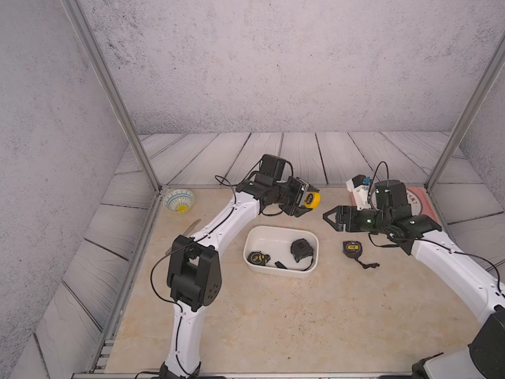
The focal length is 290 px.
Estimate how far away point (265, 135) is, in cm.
109.5
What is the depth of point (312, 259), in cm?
100.1
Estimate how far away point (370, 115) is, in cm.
103.3
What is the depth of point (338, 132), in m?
1.084
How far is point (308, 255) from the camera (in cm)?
100.4
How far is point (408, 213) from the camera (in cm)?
64.0
